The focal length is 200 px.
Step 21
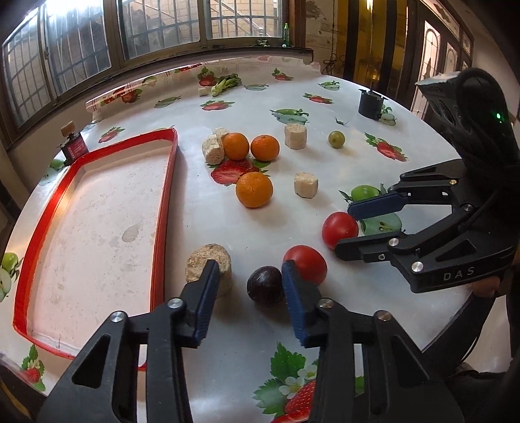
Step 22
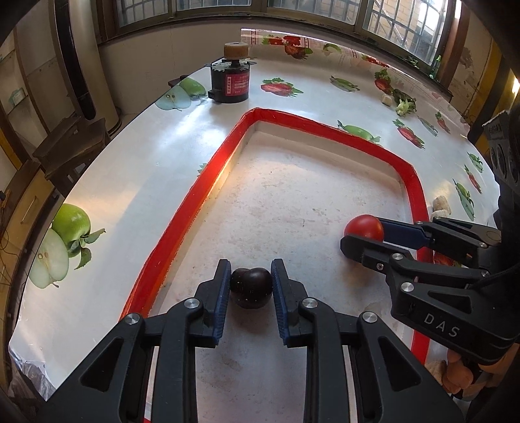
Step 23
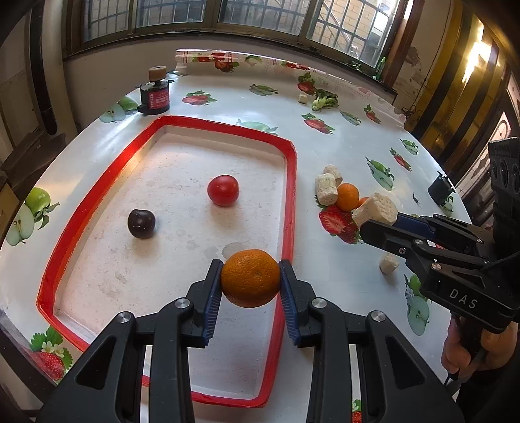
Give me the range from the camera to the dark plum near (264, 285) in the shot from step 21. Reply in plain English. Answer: Looks like 12.4 centimetres.
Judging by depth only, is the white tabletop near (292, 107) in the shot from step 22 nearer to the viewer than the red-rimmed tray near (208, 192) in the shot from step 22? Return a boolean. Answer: False
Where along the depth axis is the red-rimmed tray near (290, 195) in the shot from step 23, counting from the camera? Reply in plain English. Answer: Its depth is about 21.6 centimetres.
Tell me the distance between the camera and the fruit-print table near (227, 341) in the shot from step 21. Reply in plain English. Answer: Roughly 11.7 centimetres.
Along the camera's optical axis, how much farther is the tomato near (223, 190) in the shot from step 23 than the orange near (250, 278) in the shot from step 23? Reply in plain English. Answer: Looks like 9.4 centimetres.
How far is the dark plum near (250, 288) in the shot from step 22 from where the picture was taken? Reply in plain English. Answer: Looks like 11.0 centimetres.
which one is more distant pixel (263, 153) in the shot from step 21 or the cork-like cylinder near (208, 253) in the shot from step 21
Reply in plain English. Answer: Looks like pixel (263, 153) in the shot from step 21.
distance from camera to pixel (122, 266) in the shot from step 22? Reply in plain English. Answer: I'd estimate 13.1 centimetres.
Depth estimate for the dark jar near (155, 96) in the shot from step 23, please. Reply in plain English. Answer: About 28.8 centimetres from the camera.
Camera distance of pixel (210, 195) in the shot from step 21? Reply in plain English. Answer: About 21.1 centimetres from the camera.
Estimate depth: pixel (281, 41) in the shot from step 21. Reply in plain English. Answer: Pixel (281, 41) in the shot from step 21 sits about 104.8 centimetres away.
